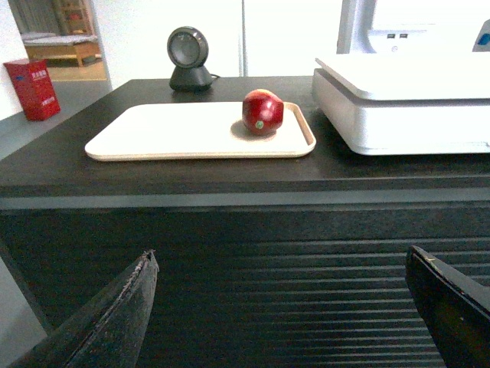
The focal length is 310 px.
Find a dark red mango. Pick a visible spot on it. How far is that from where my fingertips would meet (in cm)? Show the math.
Where the fingertips would meet: pixel (279, 260), depth: about 10.0 cm
Dark red mango: pixel (262, 113), depth: about 42.2 cm
Ahead = object depth - fingertip depth = 42.2 - 10.0 = 32.2 cm
Right of the fingertips: about 0.4 cm
Down from the fingertips: about -12.8 cm
Total distance = sqrt(ahead^2 + right^2 + down^2) = sqrt(32.2^2 + 0.4^2 + (-12.8)^2) = 34.7 cm
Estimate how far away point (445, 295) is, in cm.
8.1
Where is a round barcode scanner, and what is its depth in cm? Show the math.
Pixel: (190, 57)
Edges: (187, 27), (191, 89)
Apparent span = sqrt((191 - 187)^2 + (89 - 27)^2) = 62 px
Real span: about 13.3 cm
Distance from the camera = focal length * real span / apparent span = 310 * 13.3 / 62 = 66.5 cm
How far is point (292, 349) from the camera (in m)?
0.466
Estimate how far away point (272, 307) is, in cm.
42.3
